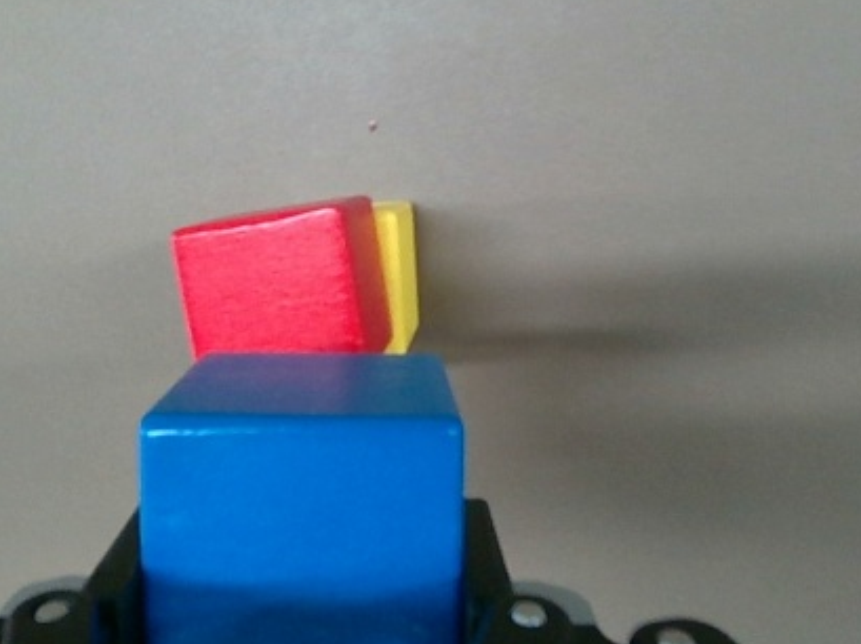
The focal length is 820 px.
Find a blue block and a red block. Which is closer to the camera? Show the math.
Blue block: at (299, 476), depth: about 12.9 cm
Red block: at (281, 280), depth: about 22.1 cm
Depths: 12.9 < 22.1
Closer: blue block
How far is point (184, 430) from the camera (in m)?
0.13
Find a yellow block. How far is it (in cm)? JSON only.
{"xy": [394, 217], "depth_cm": 26.9}
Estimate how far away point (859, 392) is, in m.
0.29
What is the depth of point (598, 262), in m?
0.30
